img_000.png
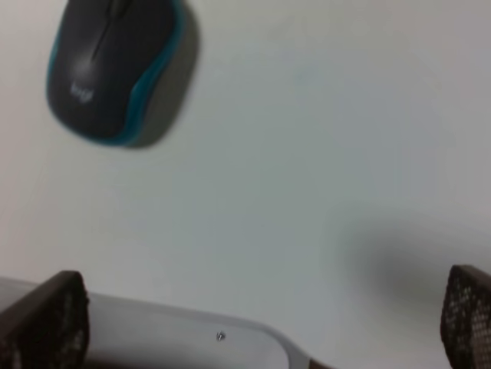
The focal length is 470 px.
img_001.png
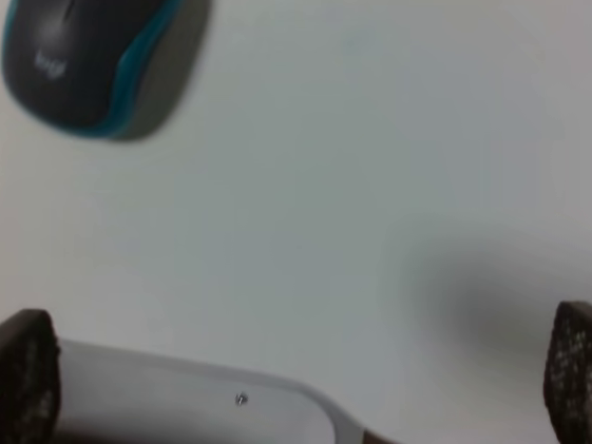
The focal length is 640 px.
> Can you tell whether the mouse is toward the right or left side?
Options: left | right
left
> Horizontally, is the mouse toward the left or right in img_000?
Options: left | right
left
